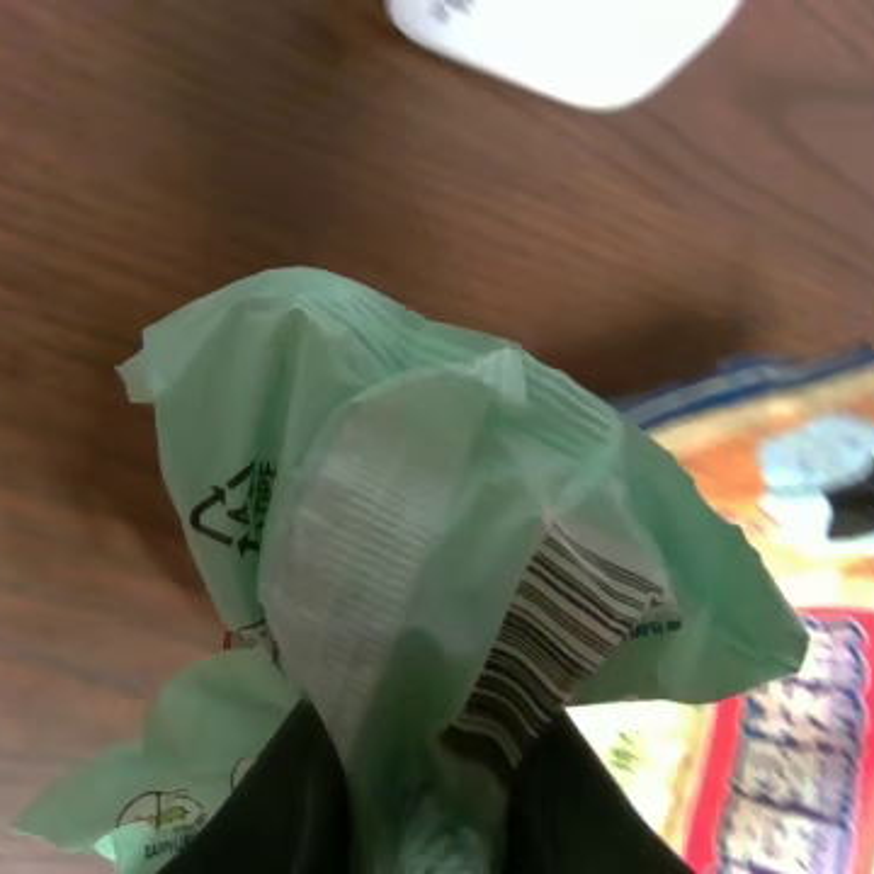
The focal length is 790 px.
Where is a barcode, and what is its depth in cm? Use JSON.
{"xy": [581, 605], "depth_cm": 7.2}
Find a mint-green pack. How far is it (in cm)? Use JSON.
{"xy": [472, 559], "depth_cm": 7.3}
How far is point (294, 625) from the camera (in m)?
0.08
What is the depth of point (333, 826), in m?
0.07
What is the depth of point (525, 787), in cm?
6.5
